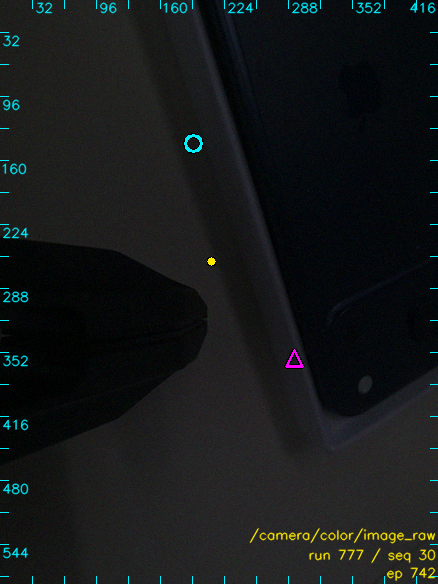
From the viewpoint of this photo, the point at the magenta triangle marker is 4.7 inches away.
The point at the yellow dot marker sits 4.4 inches from the camera.
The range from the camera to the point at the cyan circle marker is 4.3 inches.
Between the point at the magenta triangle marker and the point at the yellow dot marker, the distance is 1.7 inches.
